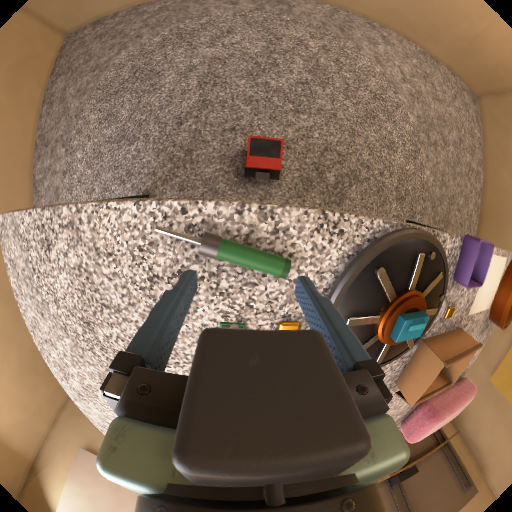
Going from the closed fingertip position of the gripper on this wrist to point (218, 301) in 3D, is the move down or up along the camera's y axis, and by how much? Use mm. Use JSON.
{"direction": "down", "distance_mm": 38}

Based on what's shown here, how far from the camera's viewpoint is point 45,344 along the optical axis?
291 millimetres

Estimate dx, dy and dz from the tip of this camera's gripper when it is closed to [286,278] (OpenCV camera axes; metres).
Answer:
(0.046, 0.007, 0.092)

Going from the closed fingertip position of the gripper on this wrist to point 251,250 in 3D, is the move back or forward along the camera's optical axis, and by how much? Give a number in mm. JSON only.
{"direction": "forward", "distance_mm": 59}

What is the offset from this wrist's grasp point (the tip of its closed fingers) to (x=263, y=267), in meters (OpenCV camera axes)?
(0.016, -0.009, 0.060)

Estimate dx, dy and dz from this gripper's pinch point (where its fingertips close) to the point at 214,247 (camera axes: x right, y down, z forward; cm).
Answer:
(-3.6, -3.1, 4.7)

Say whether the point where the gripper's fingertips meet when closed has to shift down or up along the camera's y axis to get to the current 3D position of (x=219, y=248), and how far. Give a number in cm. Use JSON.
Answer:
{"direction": "up", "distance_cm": 3.0}

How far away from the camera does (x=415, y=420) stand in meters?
0.43

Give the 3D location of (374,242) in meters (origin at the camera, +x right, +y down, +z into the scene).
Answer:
(0.154, -0.018, 0.237)

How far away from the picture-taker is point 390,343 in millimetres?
256

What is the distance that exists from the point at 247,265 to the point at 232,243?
0.096 feet

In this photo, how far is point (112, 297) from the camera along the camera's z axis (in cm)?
25.6

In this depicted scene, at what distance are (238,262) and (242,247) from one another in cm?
1.7

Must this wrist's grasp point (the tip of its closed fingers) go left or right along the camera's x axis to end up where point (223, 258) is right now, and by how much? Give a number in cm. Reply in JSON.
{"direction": "left", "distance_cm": 2.8}

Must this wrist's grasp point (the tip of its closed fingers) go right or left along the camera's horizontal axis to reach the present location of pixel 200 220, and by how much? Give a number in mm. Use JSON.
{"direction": "left", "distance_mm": 57}

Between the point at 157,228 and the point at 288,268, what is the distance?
155 millimetres

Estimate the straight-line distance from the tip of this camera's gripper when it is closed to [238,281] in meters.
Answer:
0.09

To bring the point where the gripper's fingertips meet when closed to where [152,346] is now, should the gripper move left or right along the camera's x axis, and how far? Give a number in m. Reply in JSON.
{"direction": "left", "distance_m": 0.038}

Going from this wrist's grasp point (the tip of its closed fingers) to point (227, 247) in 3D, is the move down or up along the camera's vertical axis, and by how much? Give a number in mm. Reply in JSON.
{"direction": "up", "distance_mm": 31}

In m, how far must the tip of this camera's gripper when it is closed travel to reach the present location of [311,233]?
0.12
